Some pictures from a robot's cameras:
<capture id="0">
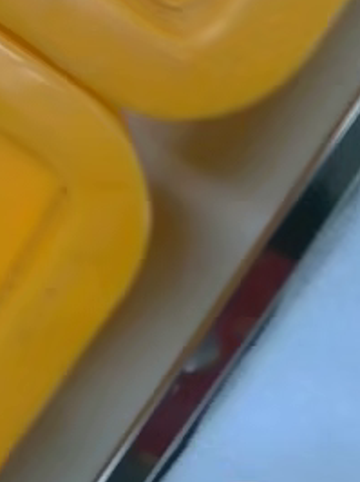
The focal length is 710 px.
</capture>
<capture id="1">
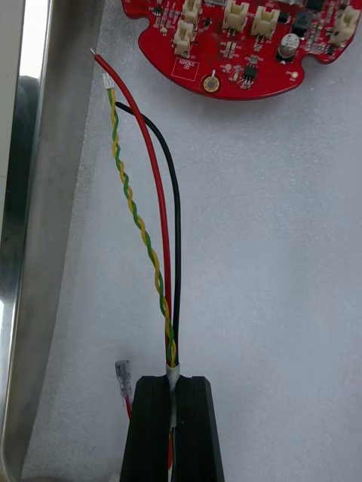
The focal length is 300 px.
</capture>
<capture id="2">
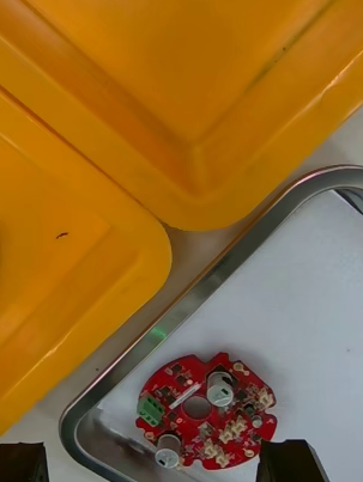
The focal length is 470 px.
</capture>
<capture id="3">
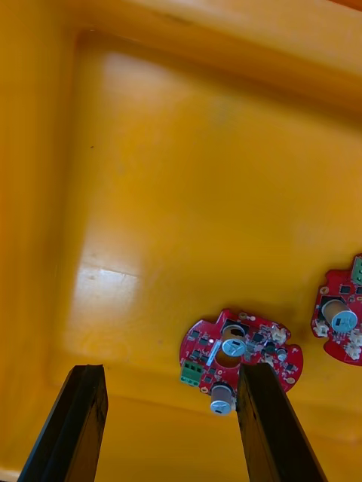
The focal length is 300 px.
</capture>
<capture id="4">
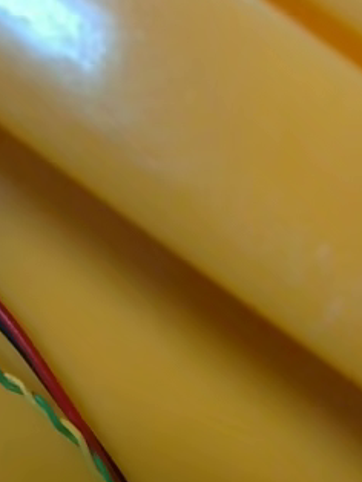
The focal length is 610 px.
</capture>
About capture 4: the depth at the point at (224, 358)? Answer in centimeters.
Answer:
The depth is 9.8 cm.
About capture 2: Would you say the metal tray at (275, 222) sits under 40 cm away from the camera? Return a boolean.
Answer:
true
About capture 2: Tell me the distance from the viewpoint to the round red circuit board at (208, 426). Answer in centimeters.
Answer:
About 31.7 cm.
